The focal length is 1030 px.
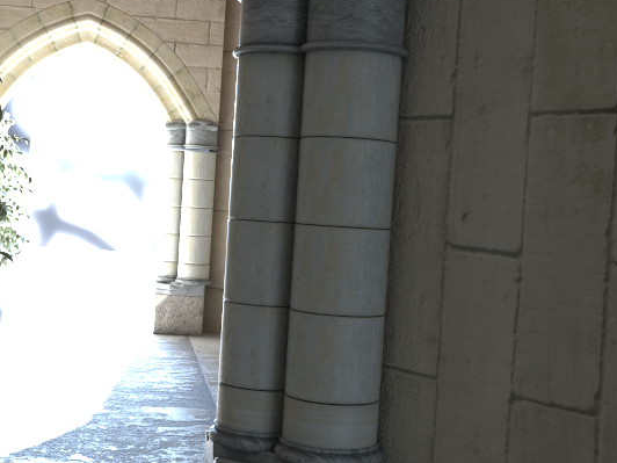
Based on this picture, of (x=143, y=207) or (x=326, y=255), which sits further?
(x=143, y=207)

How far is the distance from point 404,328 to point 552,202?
0.58m

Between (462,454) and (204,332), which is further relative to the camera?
(204,332)

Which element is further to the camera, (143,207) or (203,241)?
(143,207)

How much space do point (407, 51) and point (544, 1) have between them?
42cm

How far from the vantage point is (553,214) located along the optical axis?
7.93ft

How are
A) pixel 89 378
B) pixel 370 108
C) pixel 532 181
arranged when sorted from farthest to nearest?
pixel 89 378 > pixel 370 108 > pixel 532 181

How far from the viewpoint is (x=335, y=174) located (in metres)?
2.68

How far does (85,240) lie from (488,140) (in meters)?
7.98

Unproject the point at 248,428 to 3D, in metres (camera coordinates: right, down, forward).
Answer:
(-0.16, 0.54, 2.82)

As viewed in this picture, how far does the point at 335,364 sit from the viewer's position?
2682mm

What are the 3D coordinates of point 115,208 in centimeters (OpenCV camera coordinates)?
(-192, -23, 1014)

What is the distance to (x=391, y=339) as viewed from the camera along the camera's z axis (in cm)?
283

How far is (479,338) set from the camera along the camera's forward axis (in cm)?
258

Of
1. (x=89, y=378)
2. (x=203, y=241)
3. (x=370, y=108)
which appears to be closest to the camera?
(x=370, y=108)

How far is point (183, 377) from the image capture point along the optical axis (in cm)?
638

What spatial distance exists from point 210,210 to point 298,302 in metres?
5.79

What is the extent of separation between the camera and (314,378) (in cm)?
269

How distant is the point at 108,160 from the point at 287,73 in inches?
298

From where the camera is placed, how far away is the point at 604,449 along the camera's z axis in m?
2.28

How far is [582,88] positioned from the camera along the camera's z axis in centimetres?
237

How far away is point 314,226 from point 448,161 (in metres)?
0.38

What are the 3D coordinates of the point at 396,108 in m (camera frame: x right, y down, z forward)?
(0.23, -0.33, 2.74)
